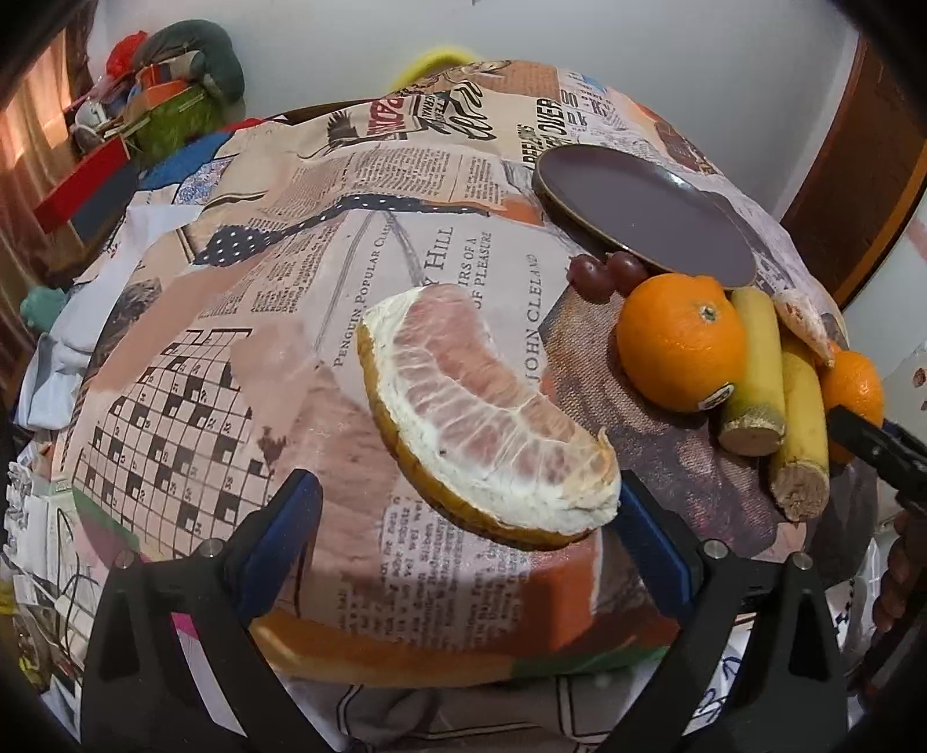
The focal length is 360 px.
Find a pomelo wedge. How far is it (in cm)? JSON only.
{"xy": [487, 450], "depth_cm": 10.2}
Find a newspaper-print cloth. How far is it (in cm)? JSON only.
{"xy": [223, 380], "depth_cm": 12.8}
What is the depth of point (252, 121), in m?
0.67
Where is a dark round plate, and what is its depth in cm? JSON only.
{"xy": [616, 194], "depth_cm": 24.6}
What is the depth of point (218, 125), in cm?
96.4
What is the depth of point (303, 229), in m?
0.19
